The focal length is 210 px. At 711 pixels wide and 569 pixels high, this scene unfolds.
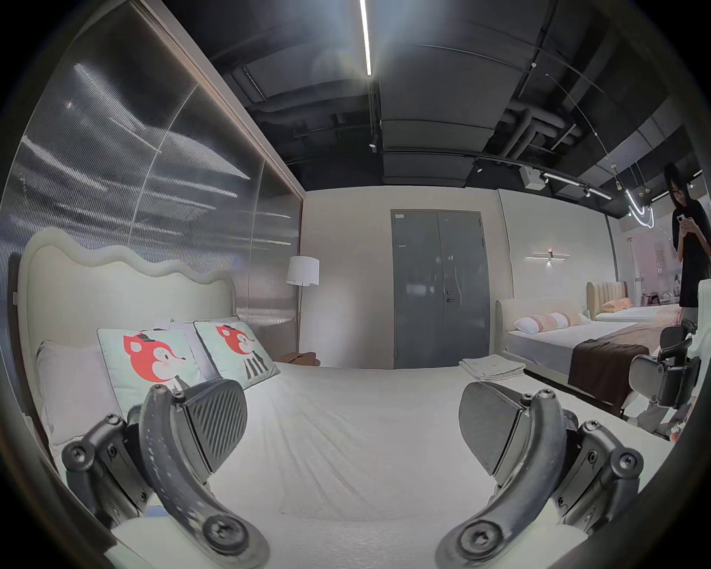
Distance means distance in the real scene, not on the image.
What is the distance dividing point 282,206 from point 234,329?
2003 millimetres

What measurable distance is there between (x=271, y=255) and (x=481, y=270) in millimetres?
2864

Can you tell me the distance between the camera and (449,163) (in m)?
2.414

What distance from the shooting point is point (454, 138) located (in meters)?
1.908

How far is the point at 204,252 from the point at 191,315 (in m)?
0.480

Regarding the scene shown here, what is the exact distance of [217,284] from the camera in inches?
51.47

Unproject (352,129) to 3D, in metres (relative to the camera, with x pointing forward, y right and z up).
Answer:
(2.846, -0.064, 2.532)

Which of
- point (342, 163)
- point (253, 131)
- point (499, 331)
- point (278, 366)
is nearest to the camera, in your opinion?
point (278, 366)

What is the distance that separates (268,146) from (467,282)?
3.127 metres

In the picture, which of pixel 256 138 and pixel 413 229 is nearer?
pixel 256 138

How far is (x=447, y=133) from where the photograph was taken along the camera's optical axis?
1.843 metres

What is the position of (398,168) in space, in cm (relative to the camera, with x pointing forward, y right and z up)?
(266.3, 59.5, 163.8)

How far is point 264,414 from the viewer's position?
25.34 inches

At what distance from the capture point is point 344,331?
288.4 cm

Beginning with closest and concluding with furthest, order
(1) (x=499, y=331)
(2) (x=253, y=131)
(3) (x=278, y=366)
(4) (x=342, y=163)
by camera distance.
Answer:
(3) (x=278, y=366) → (2) (x=253, y=131) → (1) (x=499, y=331) → (4) (x=342, y=163)

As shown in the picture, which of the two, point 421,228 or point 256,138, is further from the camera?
point 421,228

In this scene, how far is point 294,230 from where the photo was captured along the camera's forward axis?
2928 millimetres

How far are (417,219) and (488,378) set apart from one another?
254.6 centimetres

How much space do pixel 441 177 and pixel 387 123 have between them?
4.487 ft

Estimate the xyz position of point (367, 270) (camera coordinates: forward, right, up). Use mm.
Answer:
(2951, 153, 192)

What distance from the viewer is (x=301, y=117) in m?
2.380

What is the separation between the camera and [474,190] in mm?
2891
